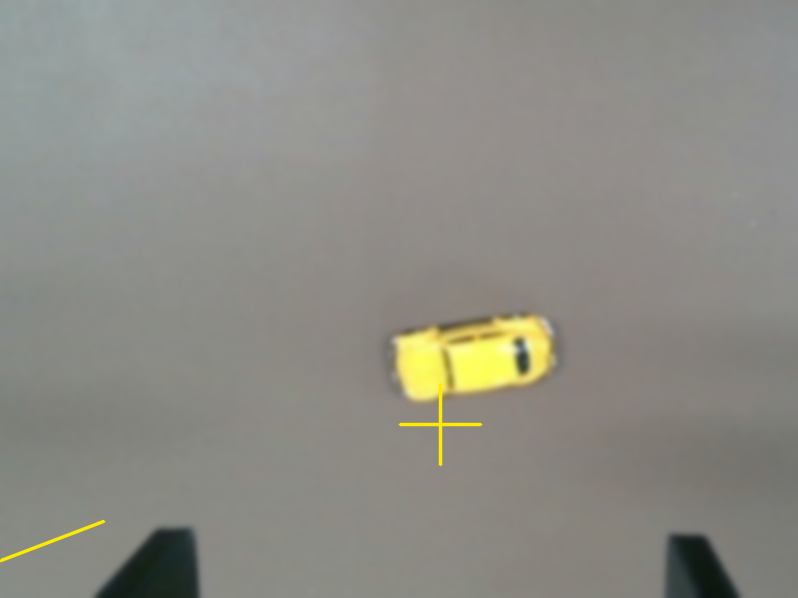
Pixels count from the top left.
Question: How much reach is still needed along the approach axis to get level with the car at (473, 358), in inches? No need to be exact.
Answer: 14

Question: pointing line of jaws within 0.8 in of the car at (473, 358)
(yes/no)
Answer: no

